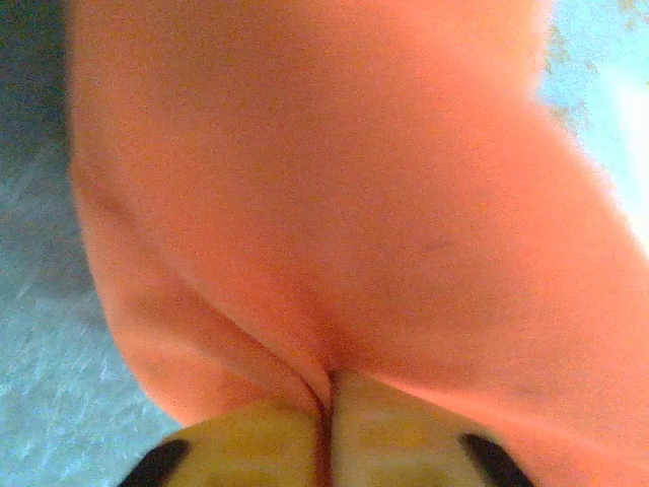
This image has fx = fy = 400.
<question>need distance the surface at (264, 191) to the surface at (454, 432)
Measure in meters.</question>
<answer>0.084 meters</answer>
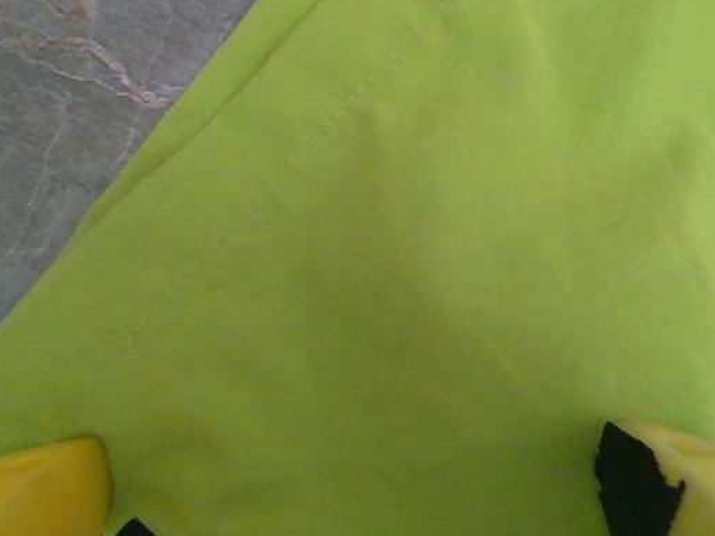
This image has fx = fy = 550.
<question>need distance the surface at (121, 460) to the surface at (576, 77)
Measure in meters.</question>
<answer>0.121 meters</answer>
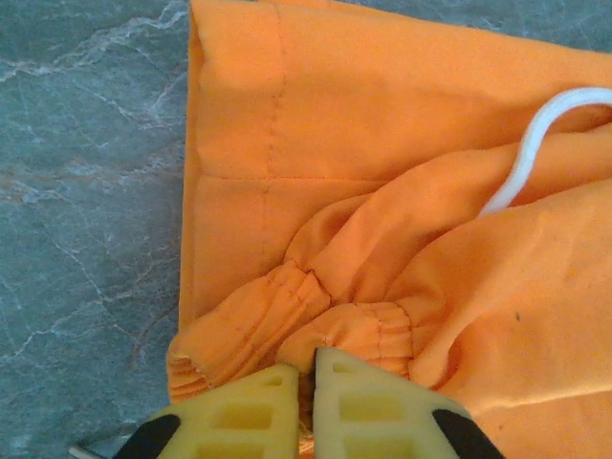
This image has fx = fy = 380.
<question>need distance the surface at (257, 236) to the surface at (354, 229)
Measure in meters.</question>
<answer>0.028 meters</answer>
